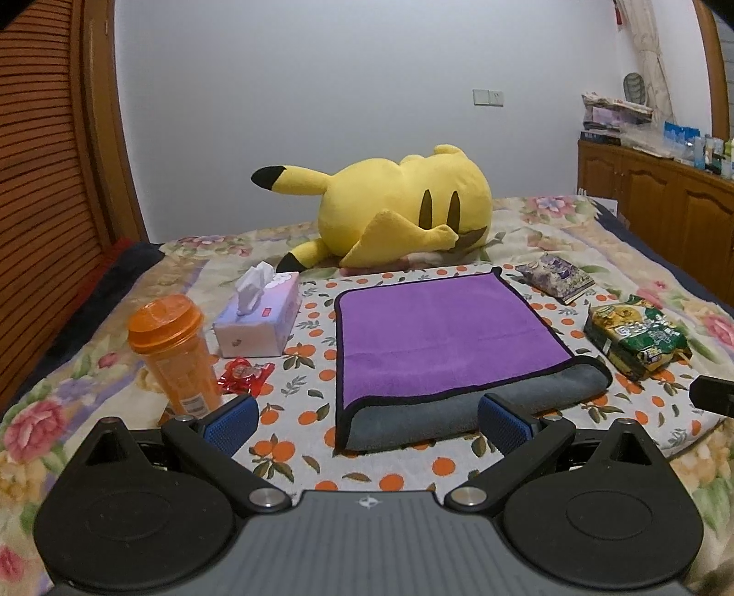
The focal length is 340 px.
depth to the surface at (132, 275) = 69.1 centimetres
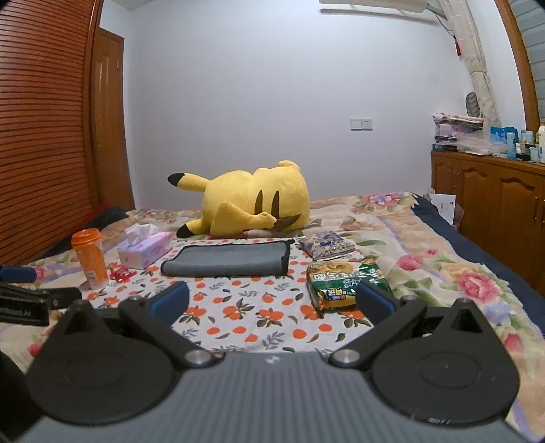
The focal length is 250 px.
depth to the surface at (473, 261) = 51.3 centimetres
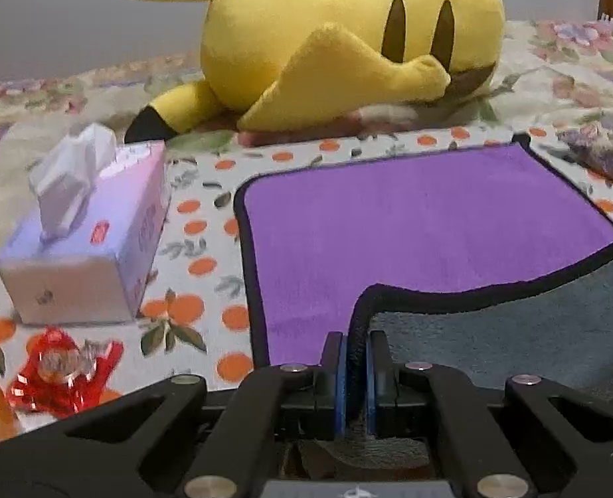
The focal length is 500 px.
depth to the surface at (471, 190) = 40.8 centimetres
